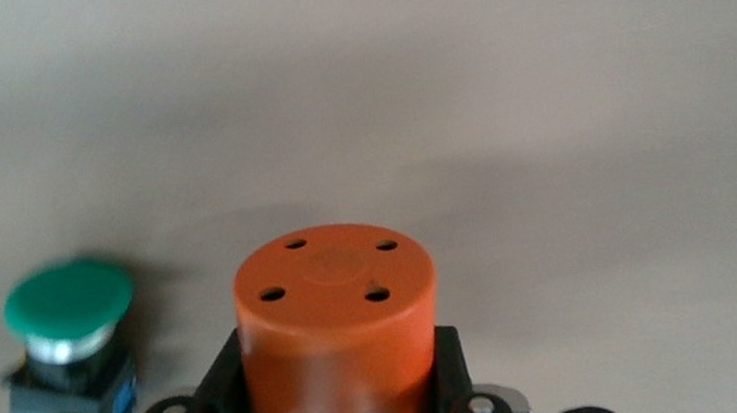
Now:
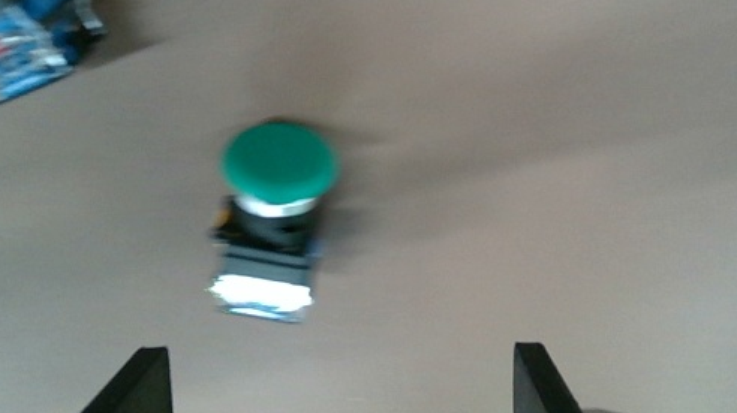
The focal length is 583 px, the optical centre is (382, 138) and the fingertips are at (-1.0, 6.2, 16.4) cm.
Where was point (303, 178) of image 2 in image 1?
[88, 316]
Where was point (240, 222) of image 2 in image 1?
[32, 371]
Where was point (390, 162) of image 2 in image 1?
[205, 296]
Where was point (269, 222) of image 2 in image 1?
[54, 367]
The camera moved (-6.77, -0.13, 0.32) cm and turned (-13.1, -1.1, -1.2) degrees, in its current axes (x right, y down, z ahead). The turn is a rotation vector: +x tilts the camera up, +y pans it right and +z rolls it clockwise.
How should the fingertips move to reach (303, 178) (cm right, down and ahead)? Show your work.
In image 1: (88, 316)
Lens distortion: small
Corrected for the turn = (88, 316) rotated by (13.1, 1.1, 1.2) degrees = (111, 171)
Parallax in x = 111 - 303 = -192 px
Pixels from centre = 111 - 382 = -271 px
Depth = (focal length * move right - pixels from centre * move ahead) / parallax = (583 * (-6.77) - (-271) * 0.32) / (-192) = (-3946.91 - (-86.72)) / (-192) = -3860.19 / (-192) = 20.1 cm
Right of the camera = (x - centre x) * depth / focal length = (303 - 382) * 20.1 / 583 = -2.7 cm
Down from the camera = (y - centre y) * depth / focal length = (178 - 138) * 20.1 / 583 = 1.4 cm
From the fingertips = (right, down, depth) - fingertips = (-2.7, 1.4, 20.1) - (-1.0, 6.2, 16.4) = (-1.7, -4.8, 3.7) cm
Between the fingers? no
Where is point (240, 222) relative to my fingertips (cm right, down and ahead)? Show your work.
In image 1: (32, 371)
Lens distortion: small
Corrected for the turn = (32, 371) rotated by (13.1, 1.1, 1.2) degrees = (64, 219)
Parallax in x = 64 - 240 = -176 px
Pixels from centre = 64 - 382 = -318 px
Depth = (focal length * move right - pixels from centre * move ahead) / parallax = (583 * (-6.77) - (-318) * 0.32) / (-176) = (-3946.91 - (-101.76)) / (-176) = -3845.15 / (-176) = 21.8 cm
Right of the camera = (x - centre x) * depth / focal length = (240 - 382) * 21.8 / 583 = -5.3 cm
Down from the camera = (y - centre y) * depth / focal length = (222 - 138) * 21.8 / 583 = 3.1 cm
From the fingertips = (right, down, depth) - fingertips = (-5.3, 3.1, 21.8) - (-1.0, 6.2, 16.4) = (-4.3, -3.1, 5.4) cm
Between the fingers? no
